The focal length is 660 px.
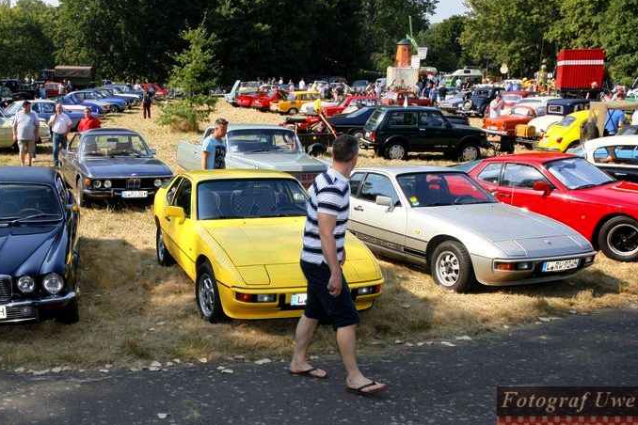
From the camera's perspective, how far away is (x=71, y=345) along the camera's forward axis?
610cm

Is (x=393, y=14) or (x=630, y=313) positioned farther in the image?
(x=393, y=14)

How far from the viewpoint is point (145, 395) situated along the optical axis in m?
5.09

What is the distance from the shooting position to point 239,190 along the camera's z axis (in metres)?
7.71

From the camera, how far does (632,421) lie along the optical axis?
191 inches

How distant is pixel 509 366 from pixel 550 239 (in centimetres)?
256

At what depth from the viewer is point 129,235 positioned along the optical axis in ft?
34.5

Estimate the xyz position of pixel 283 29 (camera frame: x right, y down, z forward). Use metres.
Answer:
(-3.15, -16.09, 58.51)

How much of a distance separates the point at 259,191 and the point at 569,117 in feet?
51.5

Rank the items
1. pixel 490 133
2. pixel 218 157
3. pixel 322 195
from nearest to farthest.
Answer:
pixel 322 195 → pixel 218 157 → pixel 490 133

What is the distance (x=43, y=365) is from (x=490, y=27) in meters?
65.9

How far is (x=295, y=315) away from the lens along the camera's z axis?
20.6ft

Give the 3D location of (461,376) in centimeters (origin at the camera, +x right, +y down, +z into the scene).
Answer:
(119, 138, 569)

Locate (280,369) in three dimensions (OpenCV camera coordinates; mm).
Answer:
(-333, 1364, 5712)

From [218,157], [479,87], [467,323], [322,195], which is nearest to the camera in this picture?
[322,195]

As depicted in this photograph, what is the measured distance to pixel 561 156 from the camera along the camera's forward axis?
10.8 m

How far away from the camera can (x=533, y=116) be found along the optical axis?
2616 cm

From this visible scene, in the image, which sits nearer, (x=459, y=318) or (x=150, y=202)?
(x=459, y=318)

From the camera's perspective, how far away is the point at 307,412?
15.9ft

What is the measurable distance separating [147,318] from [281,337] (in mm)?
1537

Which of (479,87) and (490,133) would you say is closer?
(490,133)

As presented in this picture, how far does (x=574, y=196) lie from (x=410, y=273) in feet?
9.20

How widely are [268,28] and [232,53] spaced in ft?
13.1
